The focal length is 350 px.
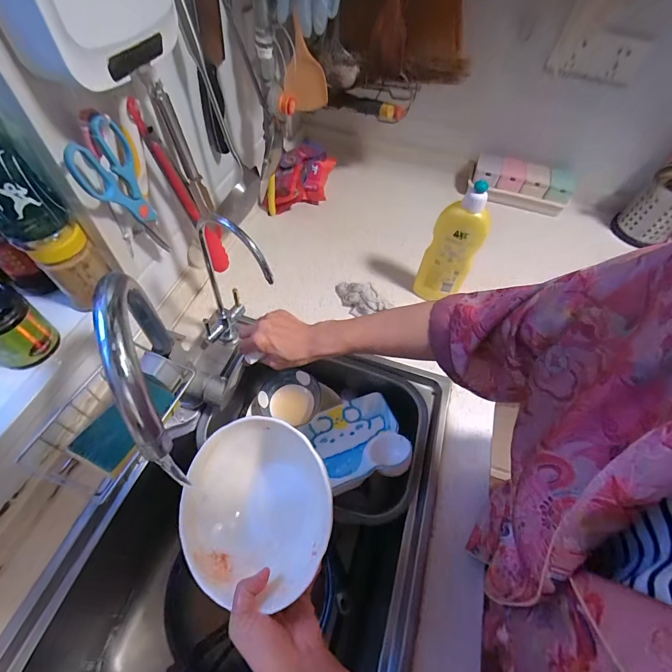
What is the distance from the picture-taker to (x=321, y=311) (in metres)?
0.707

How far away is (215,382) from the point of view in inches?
20.45

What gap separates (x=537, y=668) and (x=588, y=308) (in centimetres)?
26.7

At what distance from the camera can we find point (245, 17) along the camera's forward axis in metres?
0.541

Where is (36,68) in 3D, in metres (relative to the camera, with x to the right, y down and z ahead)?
(-0.270, -0.241, 0.317)

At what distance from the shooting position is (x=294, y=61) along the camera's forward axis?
70.4cm

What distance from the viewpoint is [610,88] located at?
2.514 ft

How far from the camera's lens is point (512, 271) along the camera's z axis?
3.288 feet

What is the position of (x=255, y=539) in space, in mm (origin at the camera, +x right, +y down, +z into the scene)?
(-89, 226, 390)

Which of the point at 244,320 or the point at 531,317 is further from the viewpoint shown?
the point at 244,320

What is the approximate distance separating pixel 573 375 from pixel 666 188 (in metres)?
0.763

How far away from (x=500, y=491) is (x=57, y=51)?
2.231 ft

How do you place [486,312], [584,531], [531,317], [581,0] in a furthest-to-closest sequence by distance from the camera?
[581,0] → [486,312] → [531,317] → [584,531]

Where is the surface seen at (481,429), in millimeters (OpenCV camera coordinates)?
(237, 153, 574)

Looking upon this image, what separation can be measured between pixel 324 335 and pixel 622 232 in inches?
34.50

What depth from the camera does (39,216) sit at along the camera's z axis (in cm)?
39.1

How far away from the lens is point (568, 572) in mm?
229

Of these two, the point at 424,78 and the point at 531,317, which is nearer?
the point at 531,317

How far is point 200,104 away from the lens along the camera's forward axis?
1.829 feet

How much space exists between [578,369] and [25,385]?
624 millimetres

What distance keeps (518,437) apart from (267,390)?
1.392ft

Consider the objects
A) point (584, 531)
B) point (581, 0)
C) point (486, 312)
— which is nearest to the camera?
point (584, 531)

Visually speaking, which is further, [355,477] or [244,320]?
[244,320]
